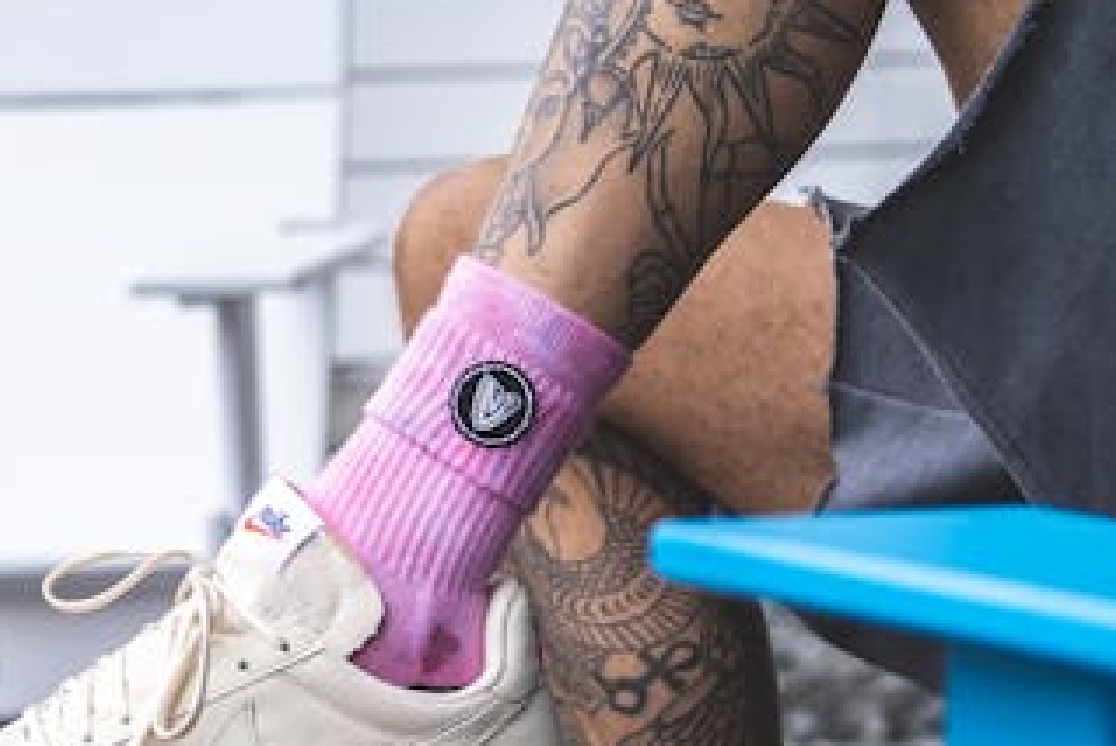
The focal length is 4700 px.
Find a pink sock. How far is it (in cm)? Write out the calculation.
Pixel: (460, 460)
Opposite edges: (379, 674), (526, 285)
Size in the image = √((526 − 379)² + (674 − 285)²) = 416 px
Real size ≈ 16.4 cm
Depth = focal length × real size / size in the image = 4700 × 16.4 / 416 = 185.3 cm
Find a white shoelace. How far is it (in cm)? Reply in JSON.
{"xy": [127, 663], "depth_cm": 184.4}
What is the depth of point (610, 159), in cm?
186.6
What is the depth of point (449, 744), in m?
1.84
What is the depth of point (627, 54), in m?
1.88
